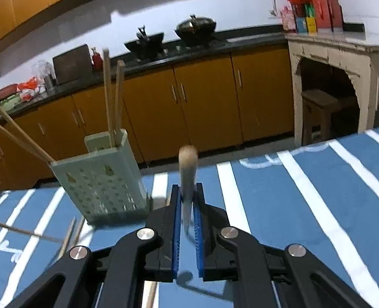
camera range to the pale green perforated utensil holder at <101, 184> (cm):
31
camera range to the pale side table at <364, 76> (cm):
57
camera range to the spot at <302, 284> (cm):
5
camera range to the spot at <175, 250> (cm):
8
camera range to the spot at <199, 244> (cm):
8
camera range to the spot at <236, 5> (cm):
153
